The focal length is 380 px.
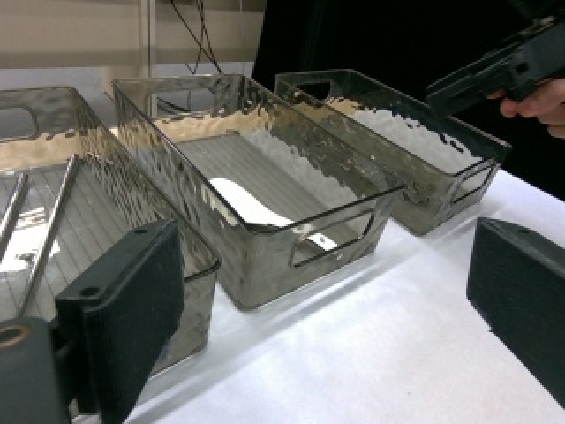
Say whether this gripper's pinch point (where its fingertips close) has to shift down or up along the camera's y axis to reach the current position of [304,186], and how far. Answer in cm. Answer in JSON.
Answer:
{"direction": "up", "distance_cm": 3.6}

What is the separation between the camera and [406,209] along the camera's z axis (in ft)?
1.285

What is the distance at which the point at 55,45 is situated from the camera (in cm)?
146.3

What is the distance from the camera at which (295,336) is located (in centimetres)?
27.0

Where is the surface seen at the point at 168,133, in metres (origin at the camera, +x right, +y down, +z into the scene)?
(-0.132, -0.092, 0.451)

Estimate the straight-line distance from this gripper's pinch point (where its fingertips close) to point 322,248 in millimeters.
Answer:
227

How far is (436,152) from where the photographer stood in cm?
50.4

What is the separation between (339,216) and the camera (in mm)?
273

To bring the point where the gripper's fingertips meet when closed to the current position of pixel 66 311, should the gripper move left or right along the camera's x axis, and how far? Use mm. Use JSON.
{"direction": "left", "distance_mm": 50}

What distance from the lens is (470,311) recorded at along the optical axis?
317mm

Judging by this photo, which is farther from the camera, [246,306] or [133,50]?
[133,50]

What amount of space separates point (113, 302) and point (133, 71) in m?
1.826

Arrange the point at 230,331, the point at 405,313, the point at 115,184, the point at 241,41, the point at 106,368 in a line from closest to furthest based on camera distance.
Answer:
the point at 106,368 < the point at 230,331 < the point at 405,313 < the point at 115,184 < the point at 241,41

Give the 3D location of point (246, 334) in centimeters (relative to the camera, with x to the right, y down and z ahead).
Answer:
(-2.5, 8.4, 26.4)

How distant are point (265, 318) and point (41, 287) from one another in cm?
15.4

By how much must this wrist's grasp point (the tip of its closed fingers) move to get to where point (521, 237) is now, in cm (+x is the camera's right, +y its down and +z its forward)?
(3.8, -0.2, -3.3)

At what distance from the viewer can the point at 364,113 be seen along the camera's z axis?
0.577m

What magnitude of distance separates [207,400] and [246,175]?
25.0 centimetres

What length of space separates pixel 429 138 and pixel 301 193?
8.47 inches

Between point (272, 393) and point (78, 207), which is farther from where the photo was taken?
point (78, 207)

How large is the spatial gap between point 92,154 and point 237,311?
20.3 cm

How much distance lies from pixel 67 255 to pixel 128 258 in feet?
0.812

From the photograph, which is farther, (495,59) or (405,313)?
(495,59)

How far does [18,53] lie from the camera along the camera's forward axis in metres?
1.419

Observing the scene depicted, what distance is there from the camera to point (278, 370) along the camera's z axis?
248 mm

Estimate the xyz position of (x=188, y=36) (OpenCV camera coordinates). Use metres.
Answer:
(-0.420, -0.786, 1.723)

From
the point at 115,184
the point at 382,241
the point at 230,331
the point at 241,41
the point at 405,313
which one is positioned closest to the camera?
the point at 230,331
